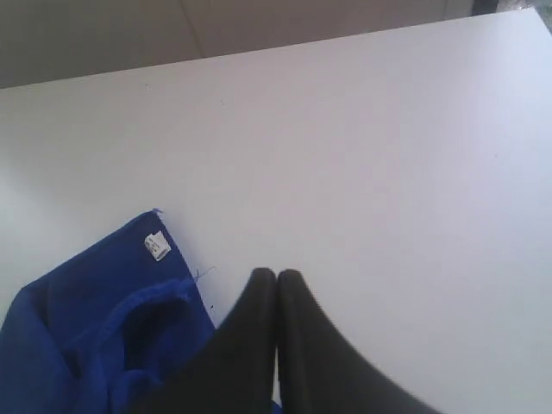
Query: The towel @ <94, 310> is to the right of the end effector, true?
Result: no
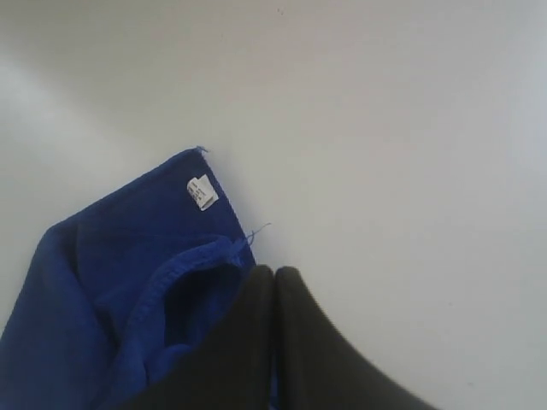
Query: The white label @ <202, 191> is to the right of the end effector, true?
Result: no
